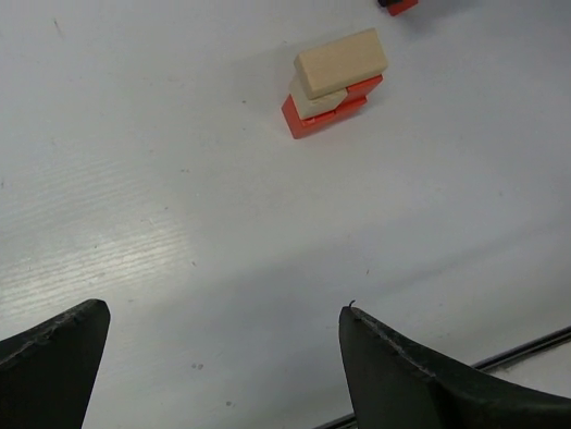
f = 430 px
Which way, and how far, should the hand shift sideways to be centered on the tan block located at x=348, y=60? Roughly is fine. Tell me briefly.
For the tan block located at x=348, y=60: 8 cm right.

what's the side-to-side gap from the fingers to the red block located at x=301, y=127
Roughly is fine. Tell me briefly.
Roughly 5 cm right for the red block located at x=301, y=127.

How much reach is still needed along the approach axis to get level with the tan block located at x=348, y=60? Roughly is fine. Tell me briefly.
21 cm more.

